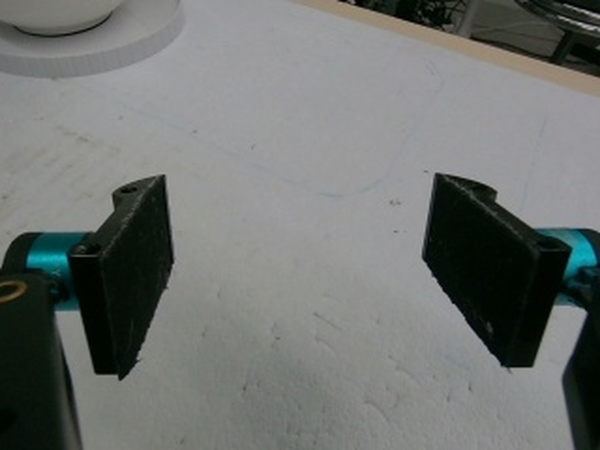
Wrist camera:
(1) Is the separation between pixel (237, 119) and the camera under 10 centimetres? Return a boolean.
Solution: False
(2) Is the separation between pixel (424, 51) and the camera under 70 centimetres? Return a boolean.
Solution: True
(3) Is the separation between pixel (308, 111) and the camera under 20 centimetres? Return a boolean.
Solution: False
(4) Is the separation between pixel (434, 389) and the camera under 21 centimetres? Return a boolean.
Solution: True
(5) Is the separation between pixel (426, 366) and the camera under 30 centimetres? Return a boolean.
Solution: True
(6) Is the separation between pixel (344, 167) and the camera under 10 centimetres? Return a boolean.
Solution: False
